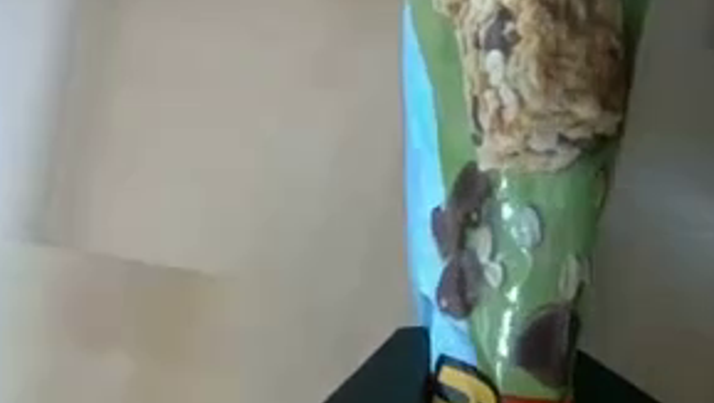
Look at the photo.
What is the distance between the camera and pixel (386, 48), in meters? 0.129 meters.
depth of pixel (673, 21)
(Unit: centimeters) That's 11.8 centimeters.
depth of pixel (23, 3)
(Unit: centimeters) Estimated at 14.7 centimeters.
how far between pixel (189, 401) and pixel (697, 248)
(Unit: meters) Approximately 0.083 meters.
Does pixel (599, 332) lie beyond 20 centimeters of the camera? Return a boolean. False
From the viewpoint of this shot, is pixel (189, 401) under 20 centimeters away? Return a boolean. True
